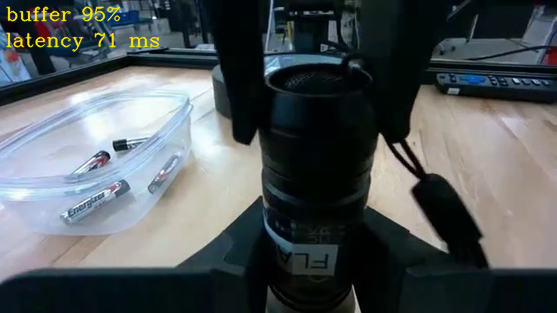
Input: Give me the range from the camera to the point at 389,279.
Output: around 6.2 cm
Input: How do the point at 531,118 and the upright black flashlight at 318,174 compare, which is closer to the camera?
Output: the upright black flashlight at 318,174
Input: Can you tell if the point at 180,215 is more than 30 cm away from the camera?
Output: no
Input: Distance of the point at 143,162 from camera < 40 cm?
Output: yes
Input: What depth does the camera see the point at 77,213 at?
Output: around 17.6 cm
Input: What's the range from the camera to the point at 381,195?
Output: around 19.4 cm
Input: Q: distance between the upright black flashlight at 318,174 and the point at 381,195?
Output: around 14.5 cm
